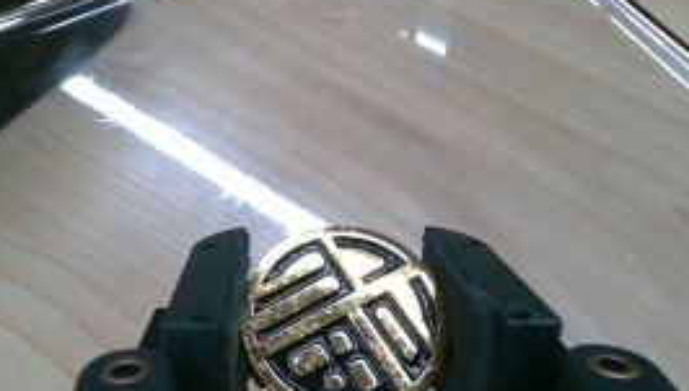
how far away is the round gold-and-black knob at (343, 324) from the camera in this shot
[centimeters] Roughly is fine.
approx. 8 centimeters

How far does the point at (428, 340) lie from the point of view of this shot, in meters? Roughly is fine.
approx. 0.08 meters

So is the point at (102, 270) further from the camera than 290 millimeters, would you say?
no

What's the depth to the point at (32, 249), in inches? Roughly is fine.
approx. 7 inches

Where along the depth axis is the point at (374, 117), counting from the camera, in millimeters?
approx. 234 millimeters

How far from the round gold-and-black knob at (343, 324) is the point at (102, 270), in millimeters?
approx. 131 millimeters

